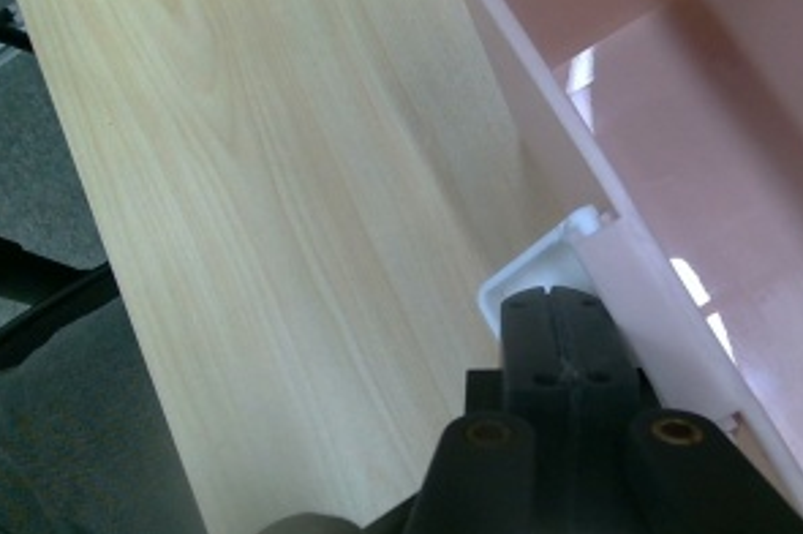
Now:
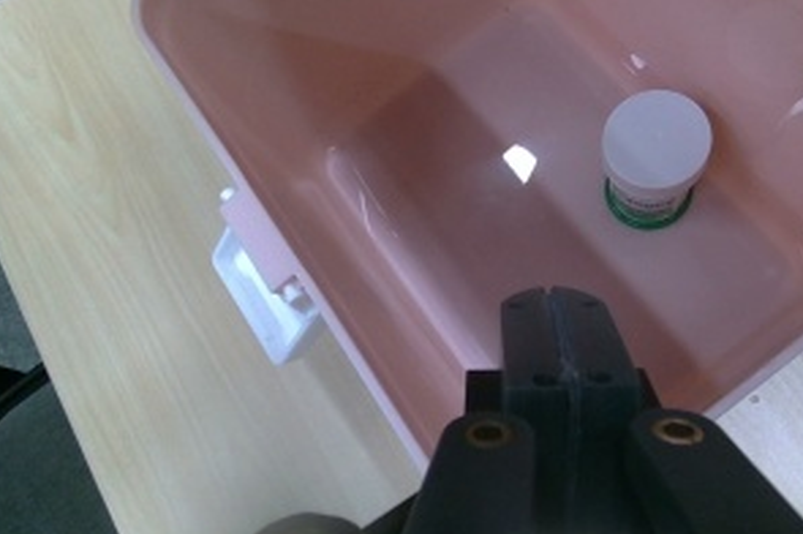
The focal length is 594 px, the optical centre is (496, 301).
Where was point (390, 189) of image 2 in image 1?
[620, 154]
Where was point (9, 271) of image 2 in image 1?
[86, 177]
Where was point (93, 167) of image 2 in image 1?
[203, 54]
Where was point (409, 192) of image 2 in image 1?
[647, 162]
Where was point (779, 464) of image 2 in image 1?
out of view
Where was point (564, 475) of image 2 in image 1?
on the gripper
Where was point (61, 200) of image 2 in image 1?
[157, 93]
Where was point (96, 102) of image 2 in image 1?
out of view
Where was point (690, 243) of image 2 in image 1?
out of view
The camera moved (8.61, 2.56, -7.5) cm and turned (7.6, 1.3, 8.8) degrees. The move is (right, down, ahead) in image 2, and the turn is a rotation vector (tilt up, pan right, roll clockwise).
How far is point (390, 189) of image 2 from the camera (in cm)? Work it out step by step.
Match in image 1: (620, 154)
Lens distortion: small
Without the rotation = (620, 154) rotated by (-7.6, -1.3, -8.8) degrees = (586, 220)
Shift in x = 586 - 390 = 196 px
Pixels from centre = 586 - 496 = 90 px
Depth = (focal length × move right - pixels from centre × move ahead) / shift = (594 × 8.61 - 90 × (-7.5)) / 196 = (5114.34 - (-675)) / 196 = 5789.34 / 196 = 29.5 cm
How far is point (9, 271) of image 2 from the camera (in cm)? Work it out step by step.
Match in image 1: (86, 177)
Lens distortion: small
Without the rotation = (86, 177) rotated by (-7.6, -1.3, -8.8) degrees = (63, 321)
Shift in x = 63 - 9 = 54 px
Pixels from centre = 63 - 496 = -433 px
Depth = (focal length × move right - pixels from centre × move ahead) / shift = (594 × 8.61 - (-433) × (-7.5)) / 54 = (5114.34 - 3247.5) / 54 = 1866.84 / 54 = 34.6 cm
